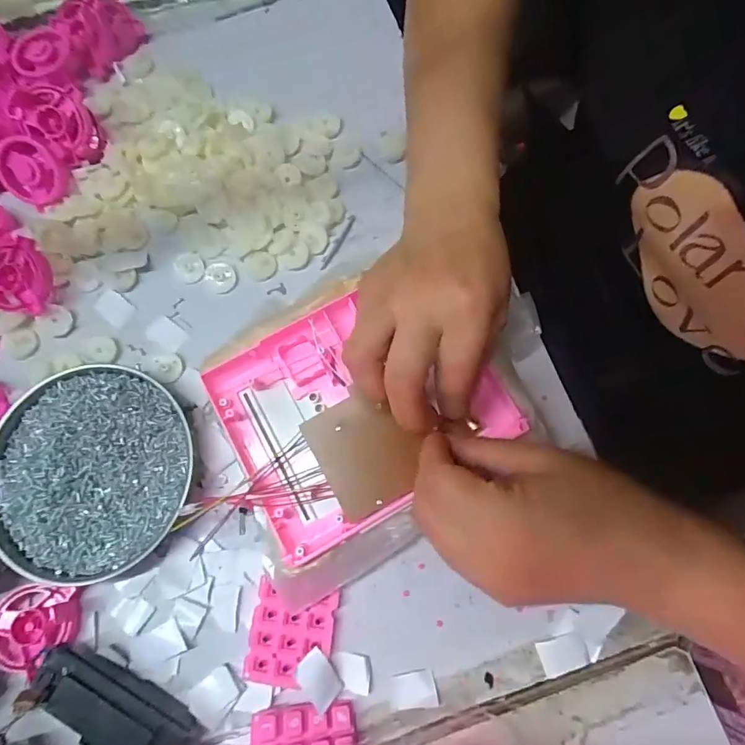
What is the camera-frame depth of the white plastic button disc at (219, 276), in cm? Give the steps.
Edges: (204, 278), (238, 278)
Real size parallel to the image plane ≈ 2.5 cm
Size in pixels = 238 − 204 = 34 px
Focal length ≈ 470 px
Distance from the camera = focal length × real size ÷ size in pixels = 470 × 2.5 ÷ 34 = 34.6 cm
